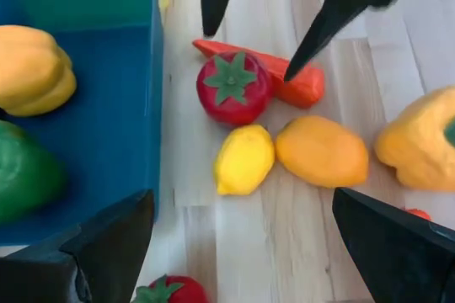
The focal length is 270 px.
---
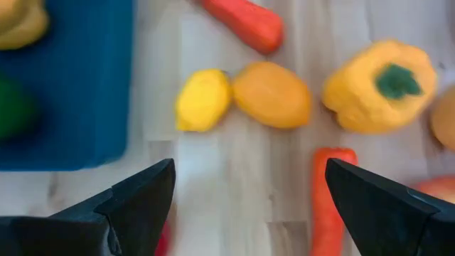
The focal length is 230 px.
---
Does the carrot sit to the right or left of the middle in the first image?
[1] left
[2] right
[2] right

